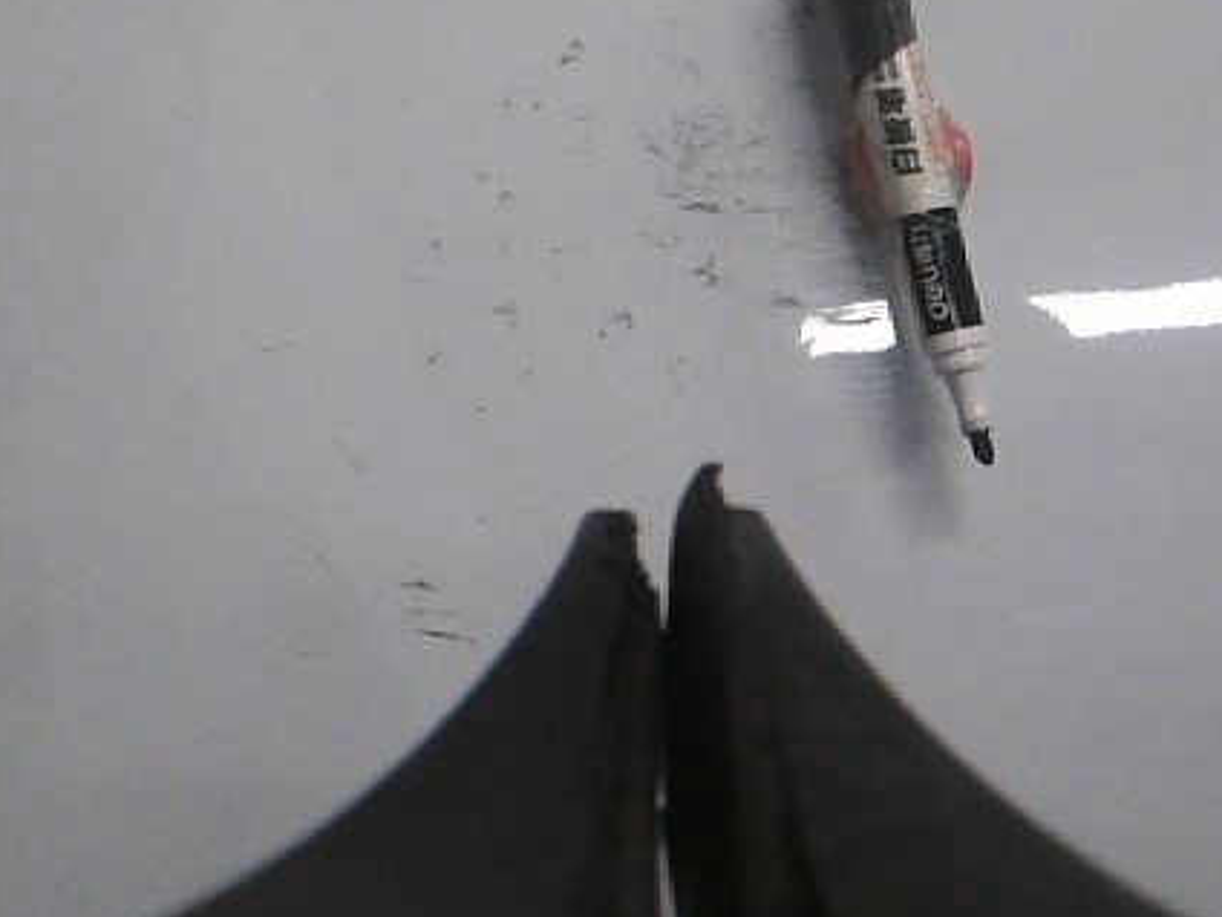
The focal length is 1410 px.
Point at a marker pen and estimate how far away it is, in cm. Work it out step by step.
Position in the image: (912, 157)
Edges: (858, 190), (966, 156)
Span in pixels = sqrt((966 - 858)^2 + (190 - 156)^2) = 113 px
Actual span ≈ 2.7 cm
Distance = focal length * actual span / span in pixels = 1410 * 2.7 / 113 = 33.7 cm
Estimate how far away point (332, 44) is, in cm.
36.0
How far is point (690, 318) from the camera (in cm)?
34.9
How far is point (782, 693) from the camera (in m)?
0.09
